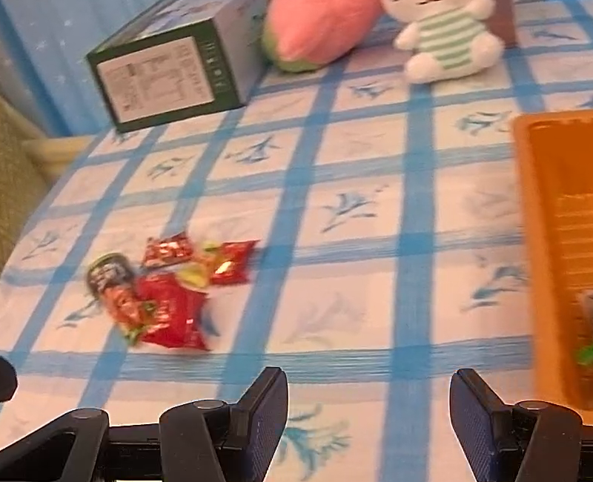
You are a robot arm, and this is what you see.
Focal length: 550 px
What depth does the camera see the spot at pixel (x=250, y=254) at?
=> about 0.477 m
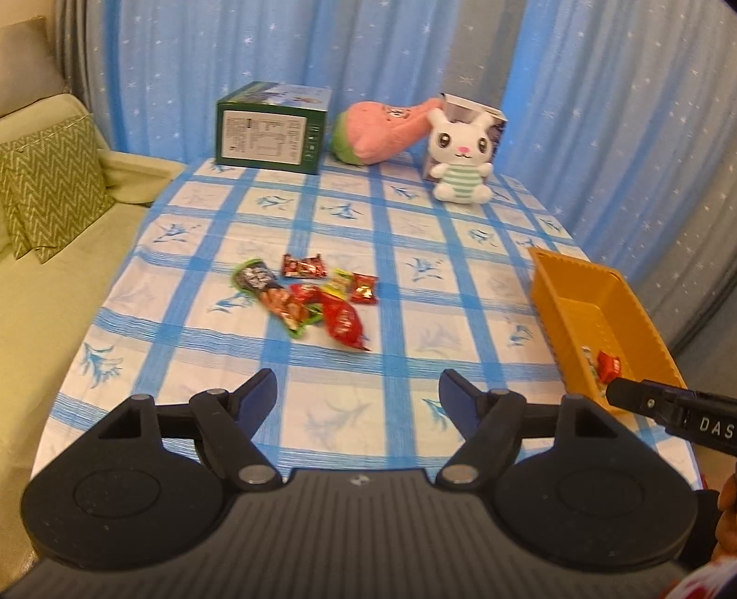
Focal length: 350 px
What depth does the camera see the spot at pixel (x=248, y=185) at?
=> about 0.551 m
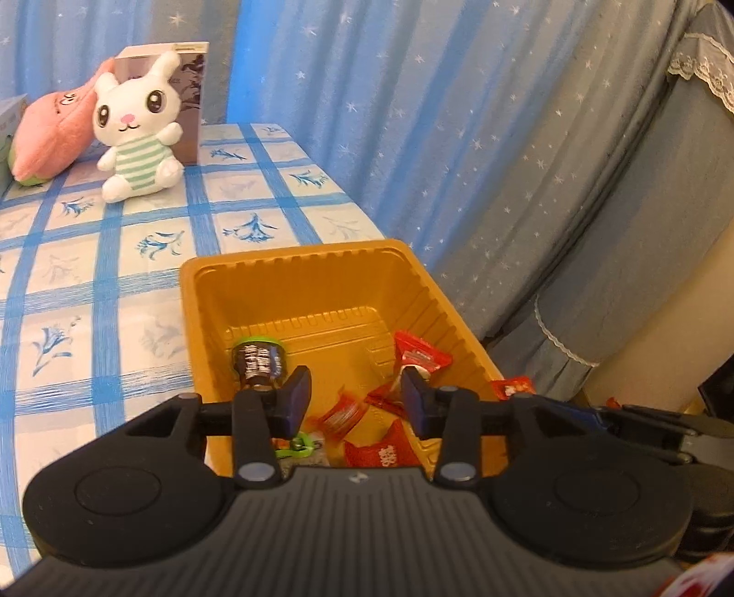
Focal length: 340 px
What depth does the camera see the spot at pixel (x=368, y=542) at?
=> about 0.044 m
